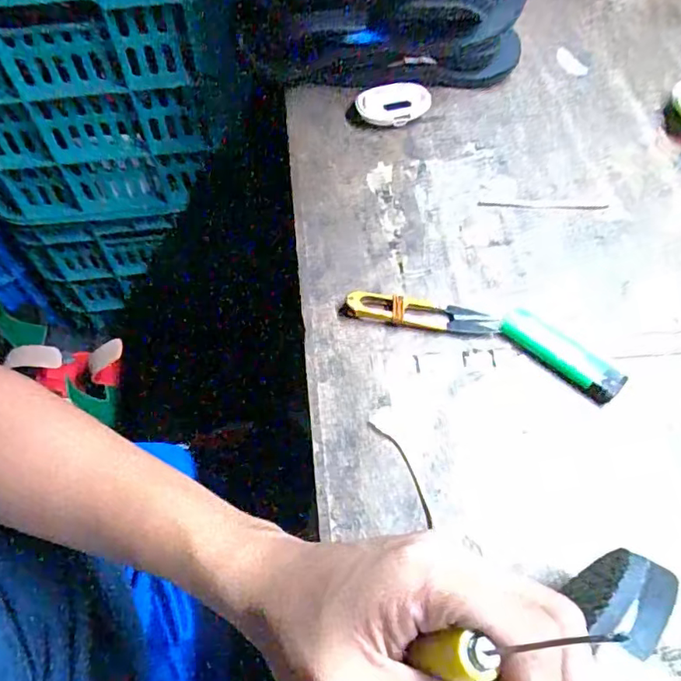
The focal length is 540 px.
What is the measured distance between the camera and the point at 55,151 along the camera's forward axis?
595 millimetres

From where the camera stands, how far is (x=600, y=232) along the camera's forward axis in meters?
0.422

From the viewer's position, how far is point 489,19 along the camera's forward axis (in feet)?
1.428

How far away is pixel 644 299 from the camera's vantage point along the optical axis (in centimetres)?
39.2

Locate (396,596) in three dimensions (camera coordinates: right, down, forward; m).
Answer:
(0.019, 0.089, 0.190)

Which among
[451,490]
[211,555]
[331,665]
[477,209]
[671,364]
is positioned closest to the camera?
[331,665]

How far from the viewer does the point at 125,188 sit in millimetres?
659

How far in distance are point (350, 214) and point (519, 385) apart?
0.179 m

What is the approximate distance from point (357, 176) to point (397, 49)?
0.364 feet

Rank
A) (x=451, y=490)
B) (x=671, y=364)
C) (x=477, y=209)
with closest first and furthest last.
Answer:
(x=451, y=490), (x=671, y=364), (x=477, y=209)

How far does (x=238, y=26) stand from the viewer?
1.633ft

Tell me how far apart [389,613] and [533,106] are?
445mm

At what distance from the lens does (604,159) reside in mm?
458

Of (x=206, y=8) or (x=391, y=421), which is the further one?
(x=206, y=8)

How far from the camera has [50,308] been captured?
0.817m

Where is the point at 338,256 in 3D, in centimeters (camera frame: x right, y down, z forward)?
(-0.2, -6.2, 40.5)

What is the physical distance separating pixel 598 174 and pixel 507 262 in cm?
12.1

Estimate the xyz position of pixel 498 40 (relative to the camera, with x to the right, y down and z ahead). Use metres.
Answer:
(0.127, -0.244, 0.455)

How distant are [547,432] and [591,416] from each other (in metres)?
0.030

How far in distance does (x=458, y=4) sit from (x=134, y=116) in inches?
14.07

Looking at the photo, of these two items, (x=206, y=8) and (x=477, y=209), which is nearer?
(x=477, y=209)

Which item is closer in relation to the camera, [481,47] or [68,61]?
[481,47]

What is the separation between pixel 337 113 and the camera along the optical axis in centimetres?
47.4
